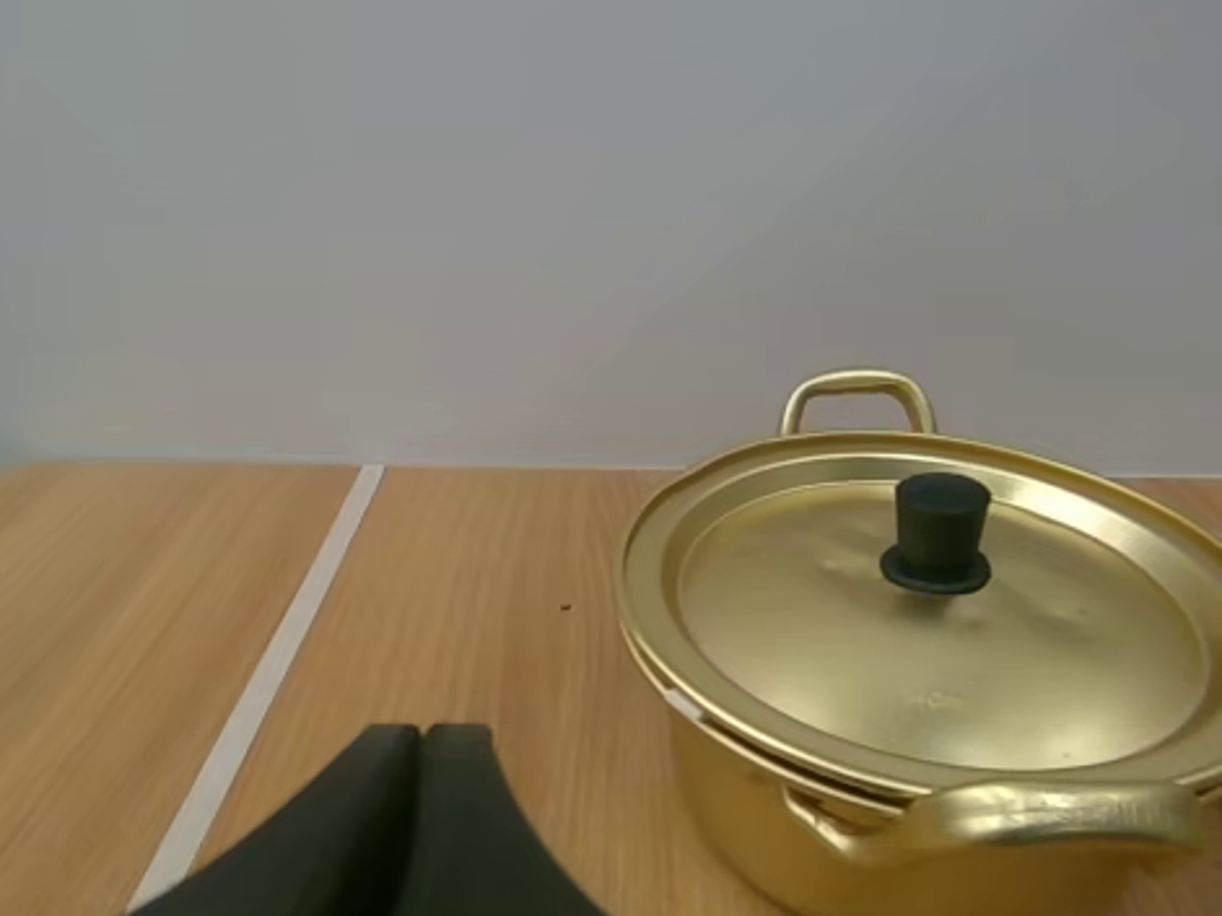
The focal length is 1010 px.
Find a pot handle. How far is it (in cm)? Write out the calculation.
Position in the image: (1142, 821)
Endpoints: (806, 826), (1202, 818)
Apparent span = sqrt((1202 - 806)^2 + (826 - 818)^2) = 396 px
Physical span ≈ 7.7 cm
Distance = focal length * physical span / apparent span = 1010 * 7.7 / 396 = 19.6 cm
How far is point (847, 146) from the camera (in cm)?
40.1
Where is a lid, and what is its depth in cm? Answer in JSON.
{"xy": [917, 613], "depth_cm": 25.2}
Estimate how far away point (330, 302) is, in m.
0.463
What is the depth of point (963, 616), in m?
0.250
